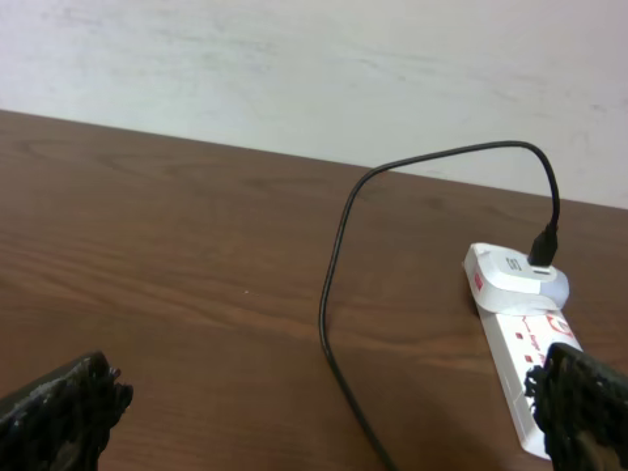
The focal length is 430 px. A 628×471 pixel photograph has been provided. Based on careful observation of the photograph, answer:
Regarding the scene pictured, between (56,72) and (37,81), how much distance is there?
0.036 meters

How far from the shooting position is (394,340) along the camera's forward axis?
1.076 ft

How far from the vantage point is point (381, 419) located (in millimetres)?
270

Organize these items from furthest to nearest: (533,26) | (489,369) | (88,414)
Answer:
(533,26) > (489,369) > (88,414)

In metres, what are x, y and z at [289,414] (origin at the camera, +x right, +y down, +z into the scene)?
(-0.015, 0.112, 0.266)

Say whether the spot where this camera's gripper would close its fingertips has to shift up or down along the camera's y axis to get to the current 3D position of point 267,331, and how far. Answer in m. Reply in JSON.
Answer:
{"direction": "down", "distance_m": 0.038}

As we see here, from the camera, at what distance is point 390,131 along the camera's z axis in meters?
0.586

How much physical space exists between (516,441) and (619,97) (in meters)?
0.478

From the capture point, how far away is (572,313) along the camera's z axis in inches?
15.13

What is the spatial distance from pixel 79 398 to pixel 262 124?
556 mm

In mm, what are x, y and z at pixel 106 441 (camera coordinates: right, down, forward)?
(-42, 42, 86)

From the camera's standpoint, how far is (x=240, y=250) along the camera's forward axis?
404 mm

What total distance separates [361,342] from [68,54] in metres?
0.550

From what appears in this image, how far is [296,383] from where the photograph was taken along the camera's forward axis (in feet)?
0.934

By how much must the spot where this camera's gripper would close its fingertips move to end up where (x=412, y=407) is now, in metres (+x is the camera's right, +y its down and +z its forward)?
(0.064, 0.079, 0.184)

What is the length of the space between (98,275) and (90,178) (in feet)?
0.616

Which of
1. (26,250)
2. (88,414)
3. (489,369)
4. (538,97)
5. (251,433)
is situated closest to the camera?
(88,414)

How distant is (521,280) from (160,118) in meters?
0.518

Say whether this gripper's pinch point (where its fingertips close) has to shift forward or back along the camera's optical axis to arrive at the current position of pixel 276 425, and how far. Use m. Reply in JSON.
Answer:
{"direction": "forward", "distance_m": 0.163}

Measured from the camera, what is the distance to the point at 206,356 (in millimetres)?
296

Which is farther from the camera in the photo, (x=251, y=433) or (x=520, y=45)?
(x=520, y=45)

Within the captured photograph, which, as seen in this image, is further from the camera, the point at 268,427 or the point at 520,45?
the point at 520,45

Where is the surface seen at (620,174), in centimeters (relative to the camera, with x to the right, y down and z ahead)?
(42.5, -8.4, 57.8)

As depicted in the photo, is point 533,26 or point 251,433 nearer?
point 251,433

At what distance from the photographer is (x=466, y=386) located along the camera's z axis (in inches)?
11.74

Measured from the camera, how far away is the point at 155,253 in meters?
0.387

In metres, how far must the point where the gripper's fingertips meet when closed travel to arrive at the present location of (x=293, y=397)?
0.195
